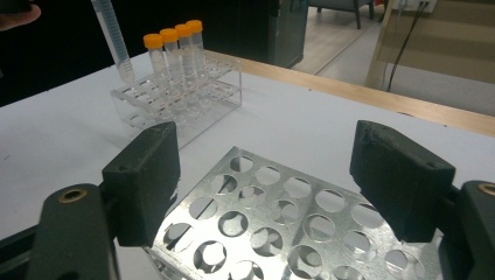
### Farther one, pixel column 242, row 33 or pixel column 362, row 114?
Between pixel column 242, row 33 and pixel column 362, row 114, the object deeper in the scene is pixel column 242, row 33.

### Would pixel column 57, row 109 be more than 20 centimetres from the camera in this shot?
Yes.

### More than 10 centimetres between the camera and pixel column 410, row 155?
No.

